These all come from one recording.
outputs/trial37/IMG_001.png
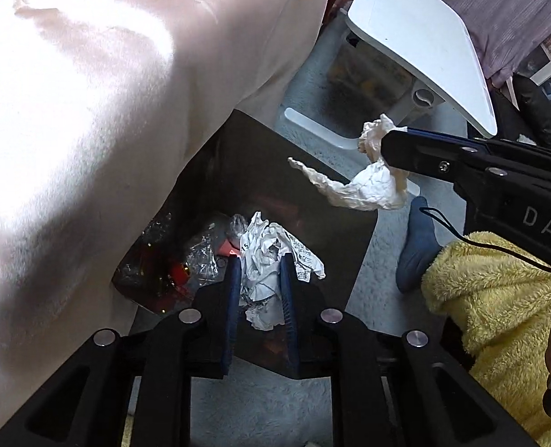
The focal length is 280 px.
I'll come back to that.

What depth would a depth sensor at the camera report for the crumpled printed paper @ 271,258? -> Roughly 11.6 centimeters.
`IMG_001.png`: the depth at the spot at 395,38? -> The depth is 33.1 centimeters.
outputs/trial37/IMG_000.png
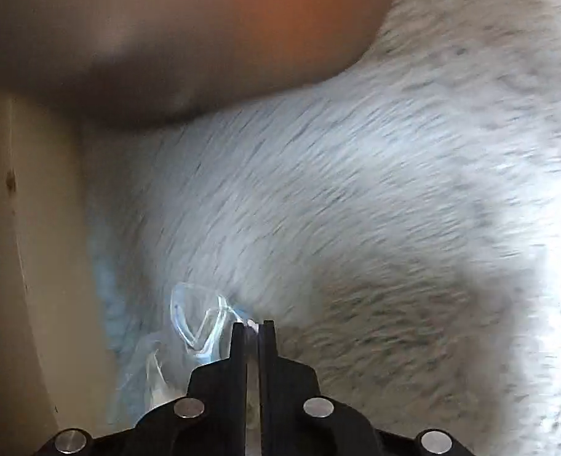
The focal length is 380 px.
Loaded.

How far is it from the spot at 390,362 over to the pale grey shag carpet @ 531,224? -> Estimated: 7.0 centimeters.
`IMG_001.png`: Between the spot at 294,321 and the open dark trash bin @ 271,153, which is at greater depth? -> the open dark trash bin @ 271,153
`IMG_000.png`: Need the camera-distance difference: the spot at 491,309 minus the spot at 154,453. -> Roughly 5.6 centimeters farther from the camera.
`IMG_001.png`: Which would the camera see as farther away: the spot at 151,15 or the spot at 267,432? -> The spot at 267,432, I'd say.
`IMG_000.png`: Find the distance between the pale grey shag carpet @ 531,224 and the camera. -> I'd say 11.4 centimeters.
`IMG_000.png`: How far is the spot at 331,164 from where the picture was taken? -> Close to 12.3 centimeters.
